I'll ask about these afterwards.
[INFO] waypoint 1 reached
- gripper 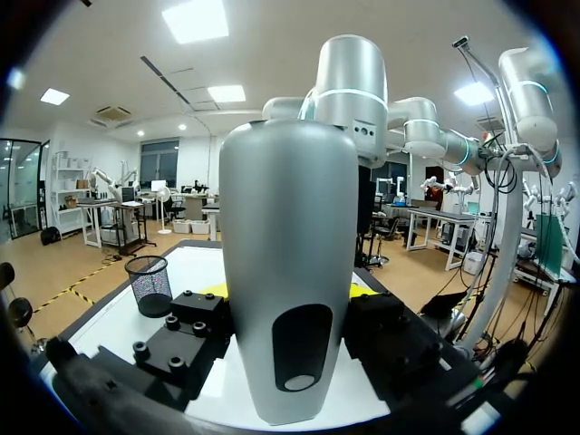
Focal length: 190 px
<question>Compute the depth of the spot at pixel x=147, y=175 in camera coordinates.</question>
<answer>Around 4.87 m.</answer>
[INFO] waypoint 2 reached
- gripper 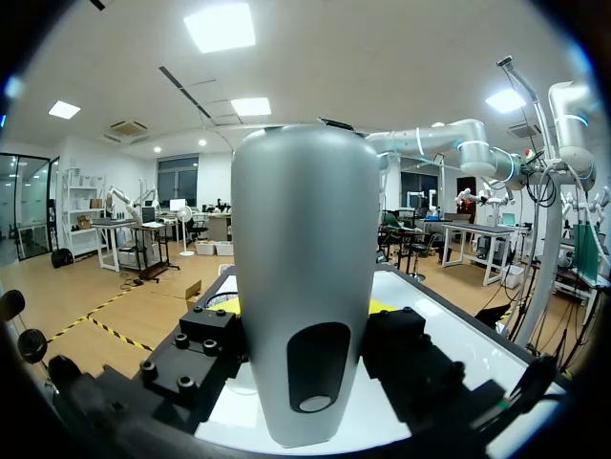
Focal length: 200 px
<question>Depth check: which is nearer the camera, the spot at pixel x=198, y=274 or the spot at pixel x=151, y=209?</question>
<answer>The spot at pixel x=151, y=209.</answer>
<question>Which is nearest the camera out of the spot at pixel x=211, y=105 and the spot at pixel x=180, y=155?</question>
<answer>The spot at pixel x=211, y=105.</answer>
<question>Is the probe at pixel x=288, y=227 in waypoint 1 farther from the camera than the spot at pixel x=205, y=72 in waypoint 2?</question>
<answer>No.</answer>
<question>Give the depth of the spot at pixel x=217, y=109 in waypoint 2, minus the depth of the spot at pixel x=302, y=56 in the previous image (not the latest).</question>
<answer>1.00 m.</answer>
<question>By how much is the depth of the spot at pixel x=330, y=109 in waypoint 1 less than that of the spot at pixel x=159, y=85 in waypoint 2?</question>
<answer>1.44 m.</answer>
